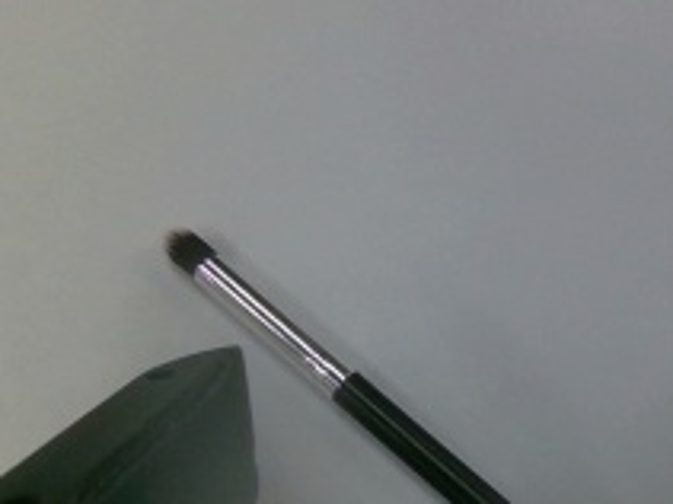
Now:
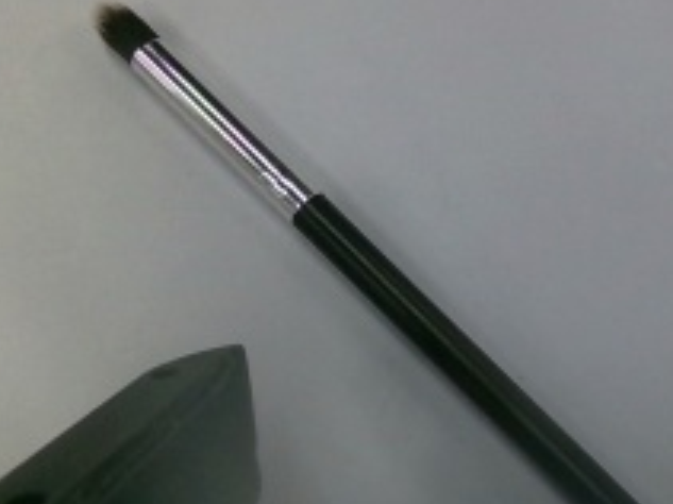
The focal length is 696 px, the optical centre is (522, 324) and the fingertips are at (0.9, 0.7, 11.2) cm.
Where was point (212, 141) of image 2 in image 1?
[261, 334]
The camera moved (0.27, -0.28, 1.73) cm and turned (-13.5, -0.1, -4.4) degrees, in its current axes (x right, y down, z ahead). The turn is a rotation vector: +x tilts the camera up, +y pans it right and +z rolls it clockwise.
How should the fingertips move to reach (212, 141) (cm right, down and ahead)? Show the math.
In image 1: (261, 334)
Lens distortion: small
Without the rotation = (261, 334) rotated by (13.5, 0.1, 4.4) degrees = (261, 147)
Shift in x = 261 - 212 = 49 px
Pixels from centre = 261 - 522 = -261 px
Depth = (focal length * move right - pixels from centre * move ahead) / shift = (696 * 0.27 - (-261) * 1.73) / 49 = (187.92 - (-451.53)) / 49 = 639.45 / 49 = 13.1 cm
Right of the camera = (x - centre x) * depth / focal length = (212 - 522) * 13.1 / 696 = -5.8 cm
Down from the camera = (y - centre y) * depth / focal length = (141 - 324) * 13.1 / 696 = -3.4 cm
Offset = (right, down, depth) - fingertips = (-5.8, -3.4, 13.1) - (0.9, 0.7, 11.2) = (-6.7, -4.1, 1.9) cm
Is that point where the fingertips would close? no
